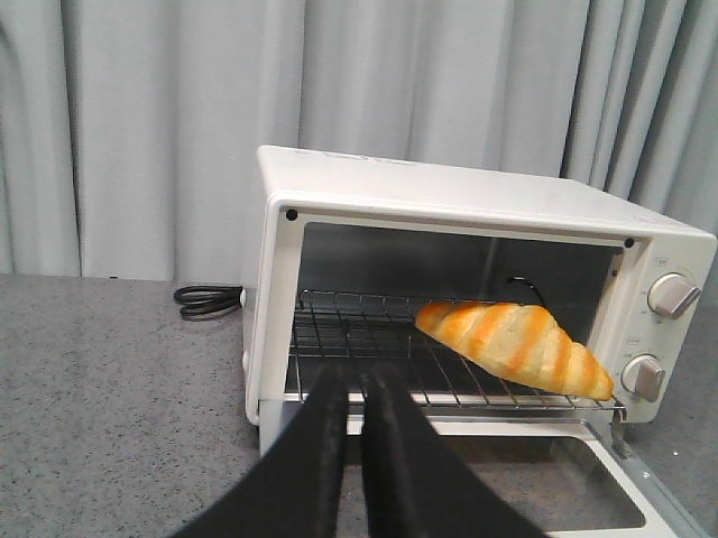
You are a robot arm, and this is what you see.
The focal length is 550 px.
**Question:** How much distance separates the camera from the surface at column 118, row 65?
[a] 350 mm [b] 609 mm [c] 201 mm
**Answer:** b

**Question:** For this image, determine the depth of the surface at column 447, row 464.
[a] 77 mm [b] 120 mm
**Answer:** a

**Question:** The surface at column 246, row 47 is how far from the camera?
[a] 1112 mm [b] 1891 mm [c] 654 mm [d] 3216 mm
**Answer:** c

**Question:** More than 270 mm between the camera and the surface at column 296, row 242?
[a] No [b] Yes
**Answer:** b

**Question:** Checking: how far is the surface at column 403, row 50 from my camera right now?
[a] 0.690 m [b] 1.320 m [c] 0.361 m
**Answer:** a

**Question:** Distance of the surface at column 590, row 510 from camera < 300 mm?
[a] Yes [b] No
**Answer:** b

